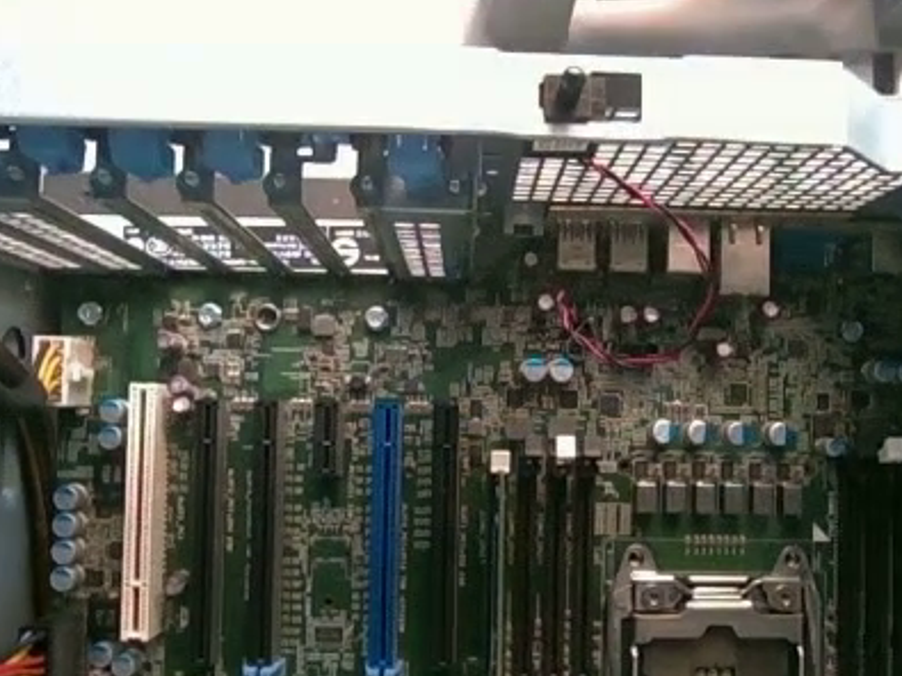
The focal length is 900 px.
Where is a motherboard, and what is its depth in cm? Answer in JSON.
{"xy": [371, 514], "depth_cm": 31.6}
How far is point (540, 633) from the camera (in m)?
0.32
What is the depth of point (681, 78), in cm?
17.3
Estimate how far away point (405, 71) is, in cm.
17.1
